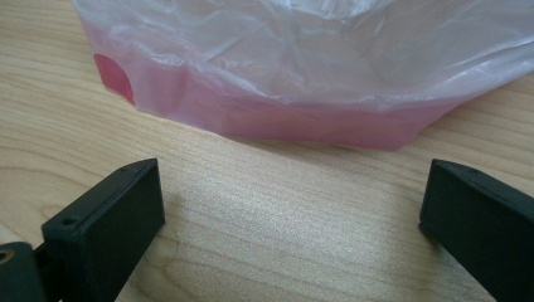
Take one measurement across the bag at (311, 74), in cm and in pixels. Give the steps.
Physical size ≈ 16.7 cm
Opposite edges: (101, 74), (523, 74)
Apparent size = 523 - 101 = 422 px
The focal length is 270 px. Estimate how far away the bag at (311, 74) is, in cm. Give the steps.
Depth = focal length * physical size / apparent size = 270 * 16.7 / 422 = 10.7 cm
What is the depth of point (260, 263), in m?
0.094
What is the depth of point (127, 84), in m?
0.117
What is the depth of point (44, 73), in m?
0.132
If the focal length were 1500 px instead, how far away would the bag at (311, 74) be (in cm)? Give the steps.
Depth = focal length * physical size / apparent size = 1500 * 16.7 / 422 = 59.4 cm
